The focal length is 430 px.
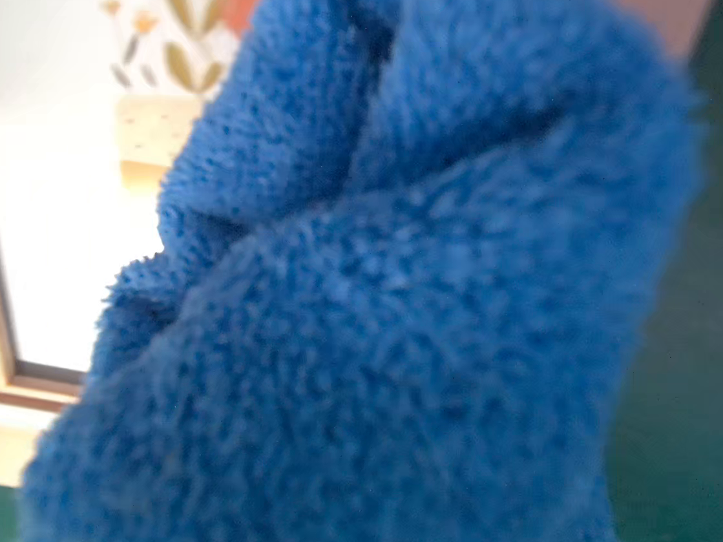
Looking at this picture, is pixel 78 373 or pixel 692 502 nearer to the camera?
pixel 78 373

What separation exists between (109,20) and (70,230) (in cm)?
4.4

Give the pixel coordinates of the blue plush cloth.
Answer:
(366, 334)

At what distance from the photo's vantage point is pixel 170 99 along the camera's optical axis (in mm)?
83

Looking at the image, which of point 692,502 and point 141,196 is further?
point 692,502

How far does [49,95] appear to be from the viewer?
82 mm

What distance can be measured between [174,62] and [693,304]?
123 mm

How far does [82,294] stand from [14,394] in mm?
37

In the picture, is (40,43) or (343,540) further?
(40,43)

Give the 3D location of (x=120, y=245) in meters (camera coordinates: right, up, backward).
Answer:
(-0.056, 0.005, -0.095)

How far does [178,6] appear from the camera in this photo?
0.08 m

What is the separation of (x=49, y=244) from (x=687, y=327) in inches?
5.95

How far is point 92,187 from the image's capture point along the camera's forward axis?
3.56 inches

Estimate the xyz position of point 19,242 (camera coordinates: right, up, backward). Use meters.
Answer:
(-0.082, 0.006, -0.095)

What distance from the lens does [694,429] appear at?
12.2 cm

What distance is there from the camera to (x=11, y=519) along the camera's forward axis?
0.14 metres

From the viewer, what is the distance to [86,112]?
0.08 meters

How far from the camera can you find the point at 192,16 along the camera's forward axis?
0.08 metres
